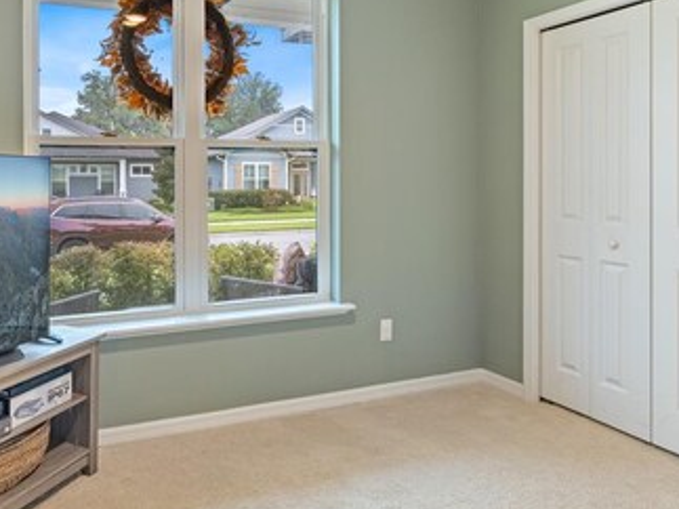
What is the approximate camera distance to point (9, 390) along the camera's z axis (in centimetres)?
209

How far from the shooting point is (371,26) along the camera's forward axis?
3321 mm

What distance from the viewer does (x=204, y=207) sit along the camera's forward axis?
10.1 ft

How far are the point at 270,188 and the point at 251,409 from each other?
1122mm

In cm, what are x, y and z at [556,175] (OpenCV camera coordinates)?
(111, -43, 343)

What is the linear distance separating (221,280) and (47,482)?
1267 millimetres

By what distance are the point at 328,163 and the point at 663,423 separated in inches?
75.3

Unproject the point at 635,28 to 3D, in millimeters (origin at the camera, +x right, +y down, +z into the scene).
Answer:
(1329, -1042, 2955)

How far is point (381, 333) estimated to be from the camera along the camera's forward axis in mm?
3552

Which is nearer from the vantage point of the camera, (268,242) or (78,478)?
(78,478)

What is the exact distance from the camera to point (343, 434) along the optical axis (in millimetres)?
3047

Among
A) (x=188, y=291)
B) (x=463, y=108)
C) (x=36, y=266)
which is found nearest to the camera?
(x=36, y=266)

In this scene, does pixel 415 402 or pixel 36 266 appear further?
pixel 415 402

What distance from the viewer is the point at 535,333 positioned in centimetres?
360

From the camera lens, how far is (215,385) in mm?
3078

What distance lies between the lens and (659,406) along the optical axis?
10.1 feet

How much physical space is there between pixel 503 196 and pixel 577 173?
451 mm

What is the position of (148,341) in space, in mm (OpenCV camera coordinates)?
(-899, 401, 2867)

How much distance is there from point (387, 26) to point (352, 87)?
0.42m

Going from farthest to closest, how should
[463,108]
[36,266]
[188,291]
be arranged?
[463,108]
[188,291]
[36,266]

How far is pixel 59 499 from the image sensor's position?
2294 mm

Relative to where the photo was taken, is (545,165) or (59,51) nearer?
(59,51)

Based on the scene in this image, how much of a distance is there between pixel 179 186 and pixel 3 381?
4.29 ft
